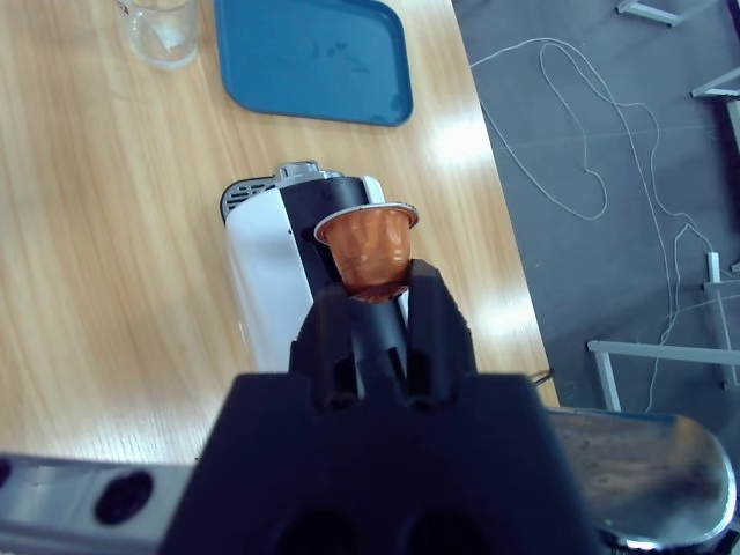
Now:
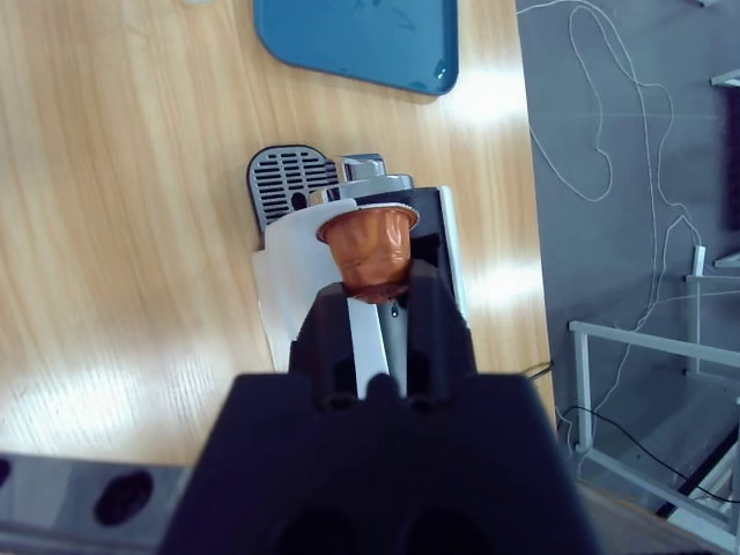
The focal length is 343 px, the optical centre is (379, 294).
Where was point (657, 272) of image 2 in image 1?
[672, 282]
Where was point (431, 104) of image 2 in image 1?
[392, 134]
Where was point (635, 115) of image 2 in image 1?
[619, 134]
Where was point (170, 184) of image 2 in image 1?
[153, 221]
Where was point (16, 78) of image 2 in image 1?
[17, 141]
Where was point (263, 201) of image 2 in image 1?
hidden
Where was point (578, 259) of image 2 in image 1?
[586, 277]
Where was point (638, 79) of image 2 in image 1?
[617, 101]
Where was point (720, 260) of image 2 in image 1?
[736, 265]
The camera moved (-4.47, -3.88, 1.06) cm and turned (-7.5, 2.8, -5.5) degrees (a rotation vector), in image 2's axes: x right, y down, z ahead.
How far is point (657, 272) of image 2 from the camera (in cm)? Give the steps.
In image 1: (672, 282)
Lens distortion: small
With the camera's turn undone = (672, 282) rotated by (7.5, -2.8, 5.5) degrees = (648, 265)
Shift in x = 648 - 657 = -9 px, too small to triangulate
Depth by eye ~ 212.9 cm
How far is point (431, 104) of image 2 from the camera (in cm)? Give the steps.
In image 1: (392, 134)
Lens distortion: small
With the camera's turn undone = (392, 134) rotated by (7.5, -2.8, 5.5) degrees = (394, 77)
Shift in x = 394 - 431 = -37 px
Pixels from centre = 394 - 379 = 15 px
Depth = (focal length * move right - pixels from centre * move ahead) / shift = (343 * (-4.47) - 15 * 1.06) / (-37) = (-1533.21 - 15.9) / (-37) = -1549.11 / (-37) = 41.9 cm
